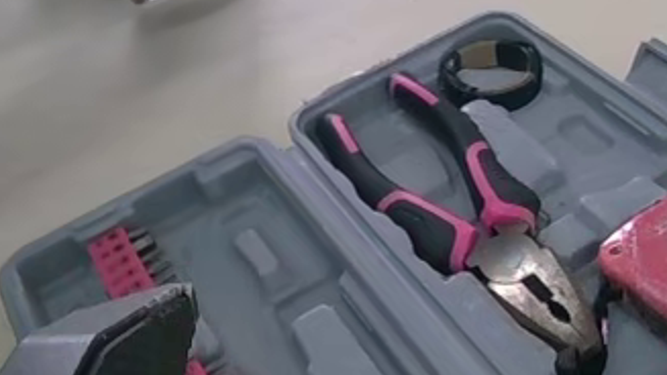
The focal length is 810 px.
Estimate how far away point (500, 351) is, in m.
0.26
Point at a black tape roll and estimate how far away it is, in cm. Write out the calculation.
Position in the image: (519, 60)
Endpoints: (439, 74), (541, 74)
Size in the image = 541 - 439 = 102 px
Physical size ≈ 4.4 cm
Depth = focal length * physical size / size in the image = 810 * 4.4 / 102 = 34.9 cm
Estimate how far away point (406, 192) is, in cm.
31.2
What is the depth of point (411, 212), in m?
0.30
